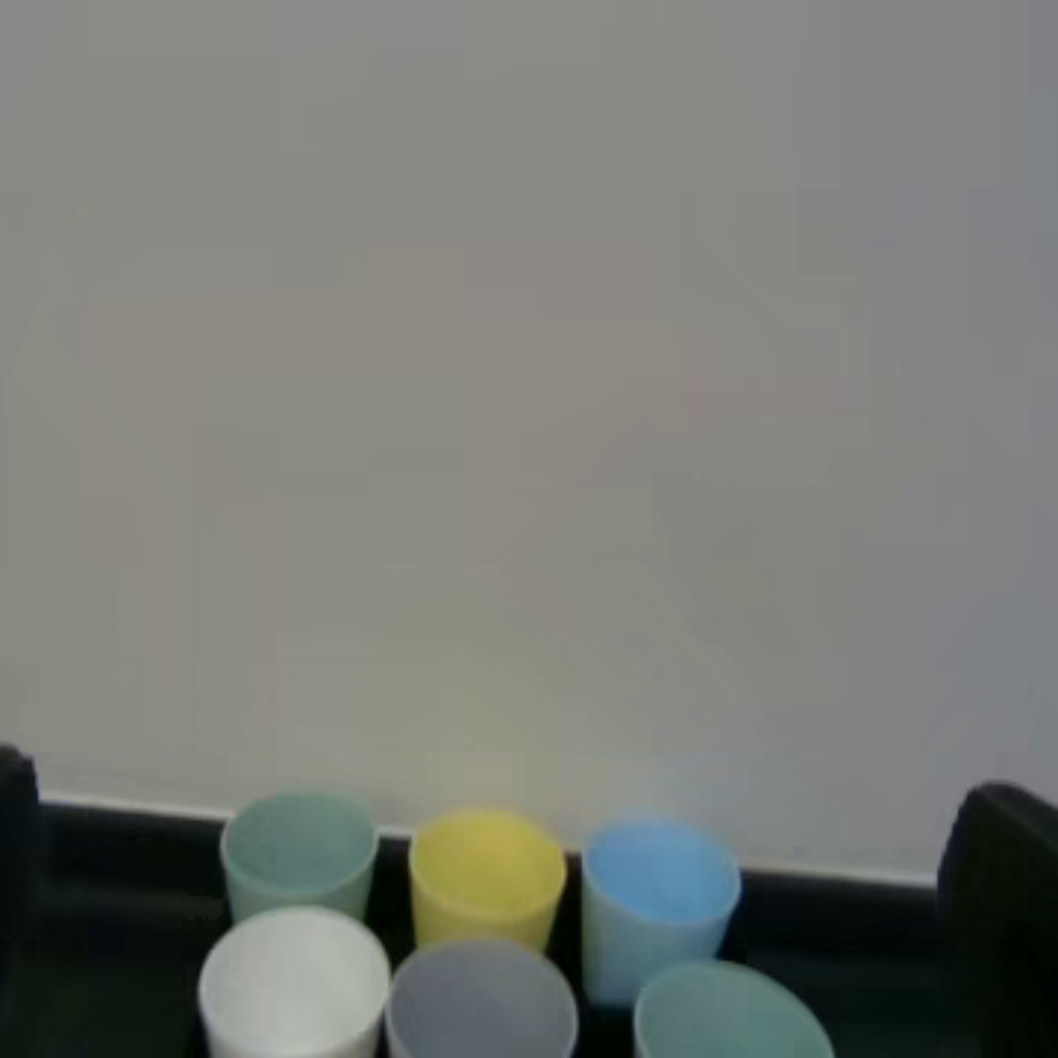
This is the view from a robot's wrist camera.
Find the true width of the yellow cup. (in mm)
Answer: Approximately 72 millimetres.
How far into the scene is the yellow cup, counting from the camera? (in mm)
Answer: Approximately 476 millimetres.
